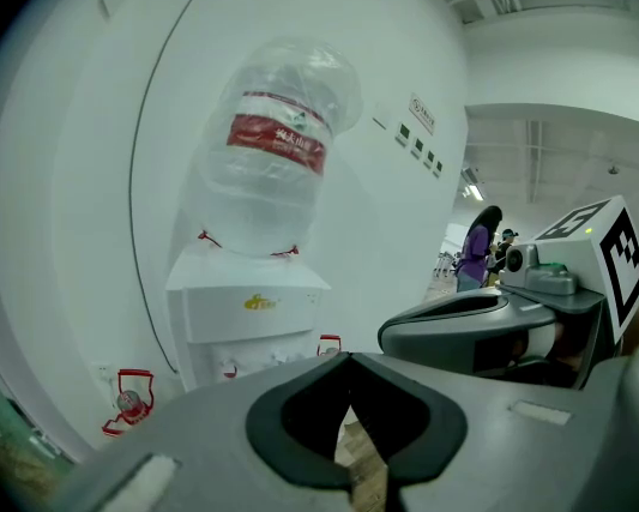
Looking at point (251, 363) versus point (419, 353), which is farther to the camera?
point (251, 363)

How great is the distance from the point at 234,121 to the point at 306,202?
0.627 ft

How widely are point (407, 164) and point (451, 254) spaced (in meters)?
5.653

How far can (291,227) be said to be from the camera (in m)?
0.372

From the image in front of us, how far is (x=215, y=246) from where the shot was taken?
348 millimetres

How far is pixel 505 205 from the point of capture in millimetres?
3617

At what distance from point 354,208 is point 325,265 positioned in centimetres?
25.3

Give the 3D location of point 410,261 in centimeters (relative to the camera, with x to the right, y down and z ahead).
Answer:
(55.8, 3.3, 102.3)

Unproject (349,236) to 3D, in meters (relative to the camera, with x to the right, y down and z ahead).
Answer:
(0.119, -0.078, 0.719)

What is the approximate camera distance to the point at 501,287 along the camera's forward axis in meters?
0.100

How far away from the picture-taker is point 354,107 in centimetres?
33.8

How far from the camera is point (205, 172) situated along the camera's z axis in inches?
10.90

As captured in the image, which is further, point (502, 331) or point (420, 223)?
point (420, 223)

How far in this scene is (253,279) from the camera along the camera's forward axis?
303mm

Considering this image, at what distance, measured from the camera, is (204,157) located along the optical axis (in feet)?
0.912

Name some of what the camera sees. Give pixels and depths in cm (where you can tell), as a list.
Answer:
- person (480, 251): 126.4 cm
- big clear bottle (275, 143)

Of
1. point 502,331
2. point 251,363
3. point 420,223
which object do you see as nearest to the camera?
point 502,331

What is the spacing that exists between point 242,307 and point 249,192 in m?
0.186
